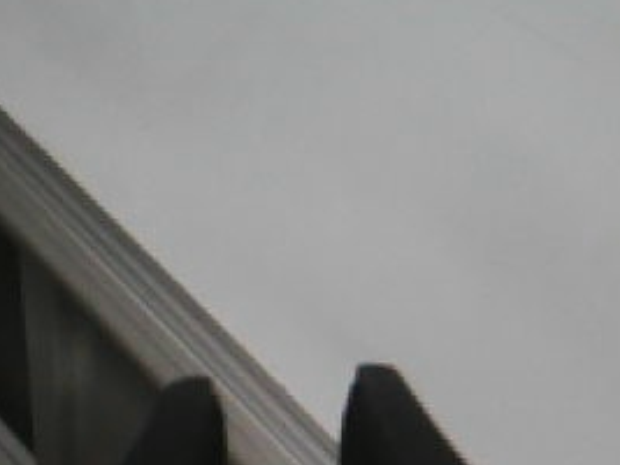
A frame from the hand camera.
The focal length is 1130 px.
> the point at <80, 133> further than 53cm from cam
no
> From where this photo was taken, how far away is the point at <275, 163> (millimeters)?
Estimated at 235mm.
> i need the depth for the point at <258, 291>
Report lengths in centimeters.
Roughly 23.9cm from the viewpoint.
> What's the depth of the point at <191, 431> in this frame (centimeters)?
Its depth is about 9.9cm.
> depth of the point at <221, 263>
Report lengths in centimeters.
Estimated at 24.2cm.
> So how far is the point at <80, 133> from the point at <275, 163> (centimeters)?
Approximately 4.9cm.
